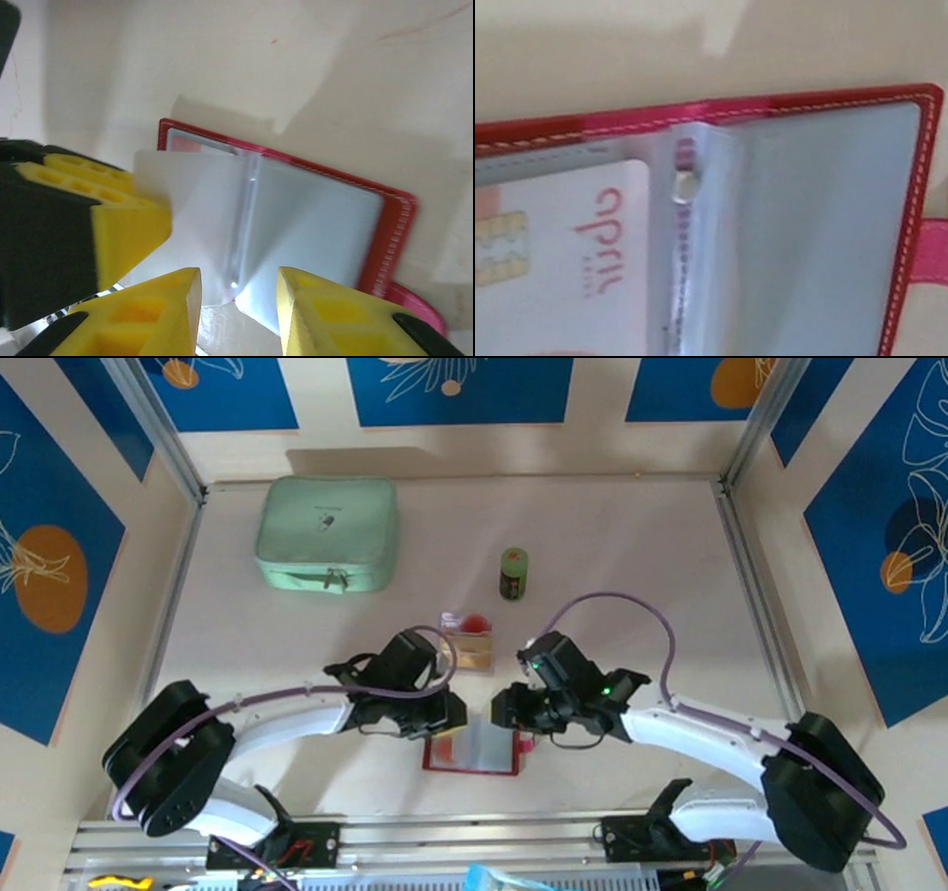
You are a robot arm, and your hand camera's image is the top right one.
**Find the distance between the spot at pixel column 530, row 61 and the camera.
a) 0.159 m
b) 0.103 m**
b

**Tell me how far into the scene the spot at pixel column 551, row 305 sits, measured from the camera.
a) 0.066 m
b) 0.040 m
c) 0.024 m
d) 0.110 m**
d

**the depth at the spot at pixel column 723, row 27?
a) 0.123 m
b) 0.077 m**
a

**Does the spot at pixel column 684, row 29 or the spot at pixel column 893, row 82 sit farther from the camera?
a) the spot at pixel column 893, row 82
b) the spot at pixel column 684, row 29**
a

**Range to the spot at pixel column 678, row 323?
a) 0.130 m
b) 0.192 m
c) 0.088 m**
a

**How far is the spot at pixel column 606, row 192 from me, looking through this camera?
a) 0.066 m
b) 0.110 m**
b

